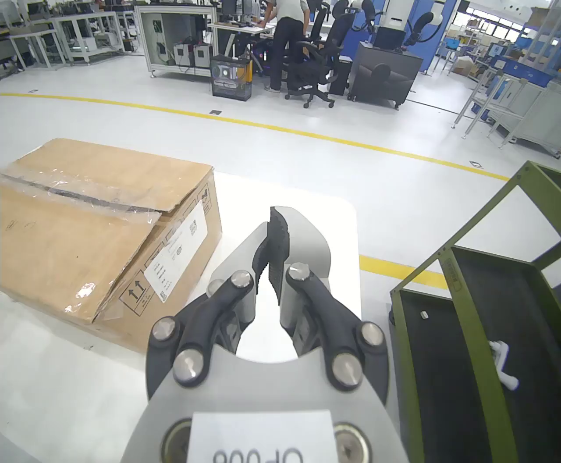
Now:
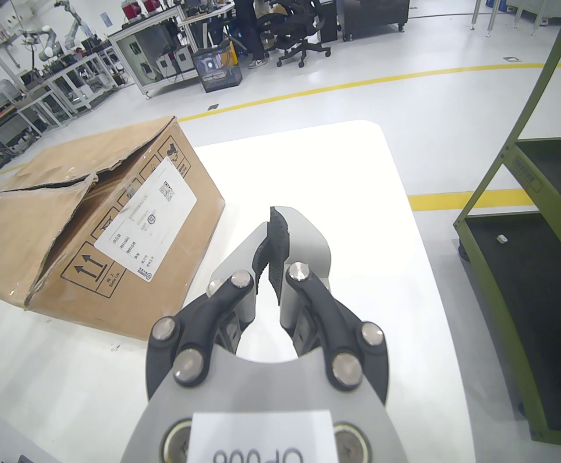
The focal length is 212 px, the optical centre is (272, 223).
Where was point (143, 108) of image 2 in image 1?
[145, 85]
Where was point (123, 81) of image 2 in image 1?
[132, 49]
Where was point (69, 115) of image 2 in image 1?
[62, 60]
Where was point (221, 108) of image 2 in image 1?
[224, 116]
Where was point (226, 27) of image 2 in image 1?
[250, 44]
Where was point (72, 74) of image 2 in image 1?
[82, 22]
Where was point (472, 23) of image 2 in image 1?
[455, 123]
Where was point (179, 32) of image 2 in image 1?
[206, 29]
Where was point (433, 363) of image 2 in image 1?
hidden
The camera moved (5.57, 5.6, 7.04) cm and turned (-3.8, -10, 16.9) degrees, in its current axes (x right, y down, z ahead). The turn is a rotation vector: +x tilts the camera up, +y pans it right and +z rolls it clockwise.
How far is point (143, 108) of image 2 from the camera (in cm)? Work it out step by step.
Same point in image 1: (145, 85)
Lens distortion: too large to triangulate
Depth ≈ 288.1 cm
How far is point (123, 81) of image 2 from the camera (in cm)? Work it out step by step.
Same point in image 1: (132, 49)
Lens distortion: too large to triangulate
Depth ≈ 418.7 cm
